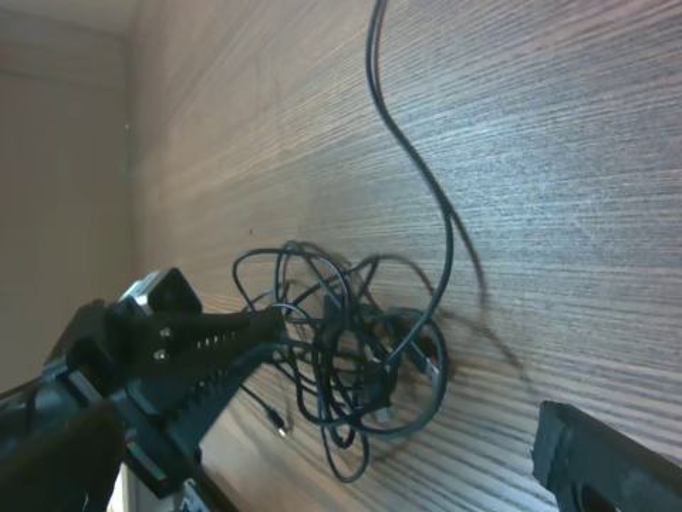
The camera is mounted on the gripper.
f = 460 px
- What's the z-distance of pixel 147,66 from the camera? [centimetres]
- 76.3 cm
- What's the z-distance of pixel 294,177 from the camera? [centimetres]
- 36.3 cm
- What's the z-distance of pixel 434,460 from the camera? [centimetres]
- 24.9 cm
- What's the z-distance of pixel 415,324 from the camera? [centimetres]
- 24.6 cm
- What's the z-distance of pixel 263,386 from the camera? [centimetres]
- 42.8 cm
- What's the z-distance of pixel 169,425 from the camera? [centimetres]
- 22.5 cm
